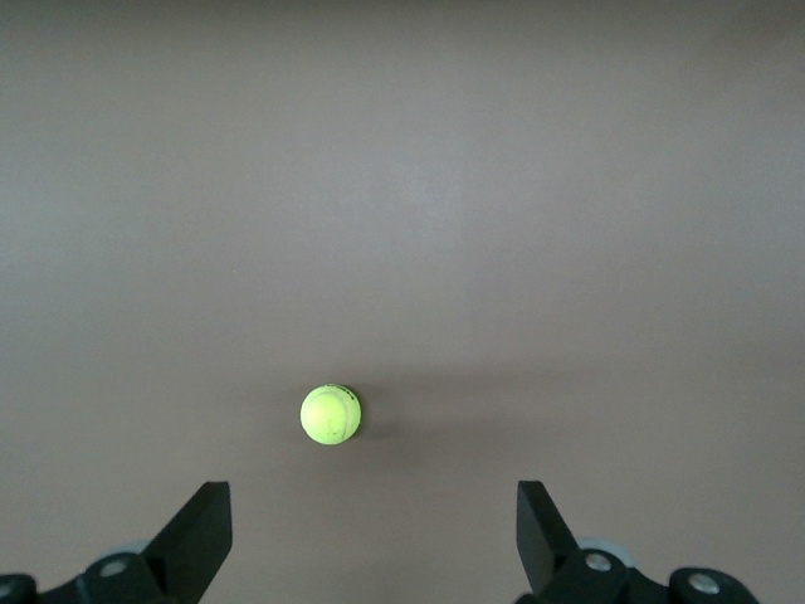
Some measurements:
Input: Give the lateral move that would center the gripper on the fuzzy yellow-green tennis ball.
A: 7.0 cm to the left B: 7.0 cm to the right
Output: A
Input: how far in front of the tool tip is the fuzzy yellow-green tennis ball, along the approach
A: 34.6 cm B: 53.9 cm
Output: A
